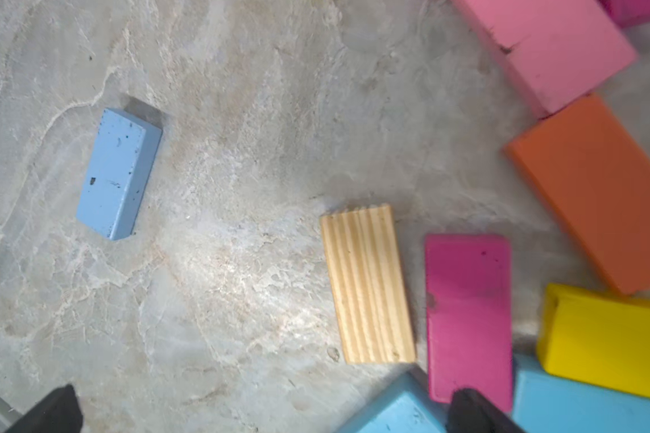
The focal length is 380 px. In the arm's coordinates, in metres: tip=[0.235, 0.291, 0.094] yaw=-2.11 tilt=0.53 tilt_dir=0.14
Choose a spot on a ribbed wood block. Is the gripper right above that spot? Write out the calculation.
Ribbed wood block: pixel (367, 286)
Going straight down, the gripper lands at: (332, 307)
Error right in the image ≈ 0.014 m
Error up in the image ≈ 0.011 m
Image right, in the arm's axes = (cos(yaw), sin(yaw)) = (cos(-2.11), sin(-2.11)) = (-0.513, -0.858)
Image up, in the arm's axes = (-sin(yaw), cos(yaw)) = (0.858, -0.513)
Move = error right × image right + error up × image up = 0.014 × (-0.513, -0.858) + 0.011 × (0.858, -0.513) = (0.002, -0.018) m
Goal = tip + move = (0.235, 0.291) + (0.002, -0.018) = (0.237, 0.273) m
Distance to move = √(0.002² + (-0.018)²) = 0.018 m
Lined up (within 0.02 m)? 0.018 < 0.02, so yes
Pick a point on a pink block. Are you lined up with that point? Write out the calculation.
Pink block: pixel (537, 11)
Going straight down, the gripper lands at: (332, 307)
Error right in the image ≈ 0.070 m
Error up in the image ≈ 0.107 m
Image right, in the arm's axes = (cos(yaw), sin(yaw)) = (cos(-2.11), sin(-2.11)) = (-0.513, -0.858)
Image up, in the arm's axes = (-sin(yaw), cos(yaw)) = (0.858, -0.513)
Move = error right × image right + error up × image up = 0.070 × (-0.513, -0.858) + 0.107 × (0.858, -0.513) = (0.056, -0.115) m
Goal = tip + move = (0.235, 0.291) + (0.056, -0.115) = (0.291, 0.176) m
Distance to move = √(0.056² + (-0.115)²) = 0.128 m
Lined up (within 0.02 m)? 0.128 ≥ 0.02, so no
